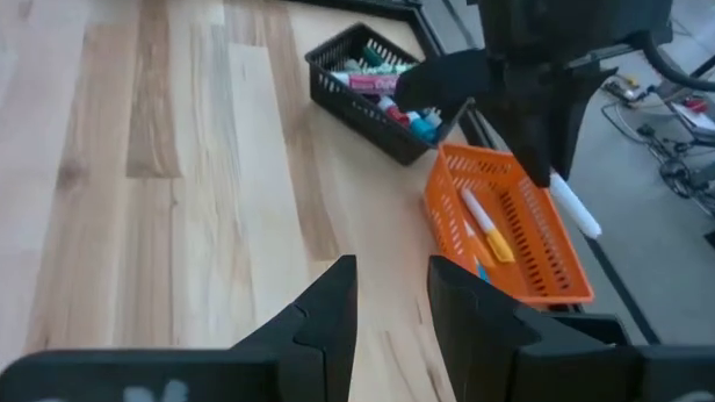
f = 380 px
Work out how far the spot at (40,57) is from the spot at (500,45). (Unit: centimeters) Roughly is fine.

~38 centimeters.

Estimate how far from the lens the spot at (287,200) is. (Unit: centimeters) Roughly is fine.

~33 centimeters.

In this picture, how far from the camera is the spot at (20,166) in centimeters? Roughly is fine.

~27 centimeters.

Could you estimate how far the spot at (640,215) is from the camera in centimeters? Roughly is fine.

~200 centimeters.

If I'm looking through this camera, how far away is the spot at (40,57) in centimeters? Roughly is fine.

~33 centimeters.

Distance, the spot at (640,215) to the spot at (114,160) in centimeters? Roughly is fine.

~241 centimeters.

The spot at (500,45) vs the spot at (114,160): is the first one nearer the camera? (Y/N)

Y.

